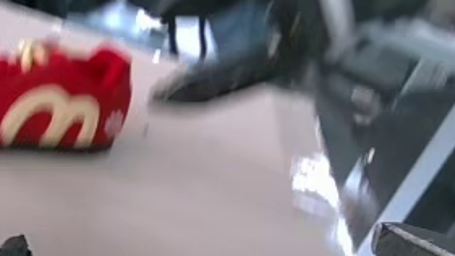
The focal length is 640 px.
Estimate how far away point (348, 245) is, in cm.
44.8
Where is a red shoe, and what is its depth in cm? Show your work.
Pixel: (47, 98)
Endpoints: (0, 146), (2, 57)
Size in the image = √((2 - 0)² + (146 - 57)²) = 89 px
Actual size ≈ 5.5 cm
Depth = focal length · actual size / size in the image = 640 · 5.5 / 89 = 39.6 cm
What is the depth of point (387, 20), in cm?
33.6
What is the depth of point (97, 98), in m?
0.408
